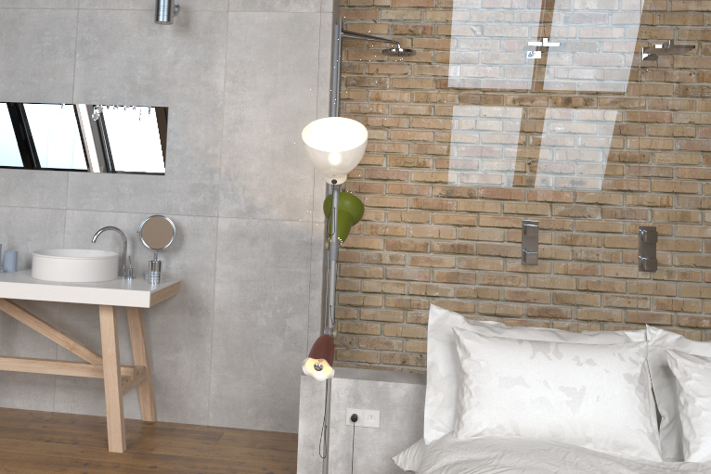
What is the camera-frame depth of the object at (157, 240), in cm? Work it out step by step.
Edge pixels: (170, 219), (150, 281)
True span parallel to the image plane ≈ 35.0 cm
Span in pixels = sqrt((170 - 150)^2 + (281 - 219)^2) = 65 px
Focal length ≈ 820 px
Distance from the camera = focal length * true span / span in pixels = 820 * 35.0 / 65 = 441.5 cm
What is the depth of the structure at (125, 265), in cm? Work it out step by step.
Edge pixels: (95, 232), (133, 278)
True span parallel to the image plane ≈ 31.6 cm
Span in pixels = sqrt((133 - 95)^2 + (278 - 232)^2) = 60 px
Distance from the camera = focal length * true span / span in pixels = 820 * 31.6 / 60 = 431.9 cm
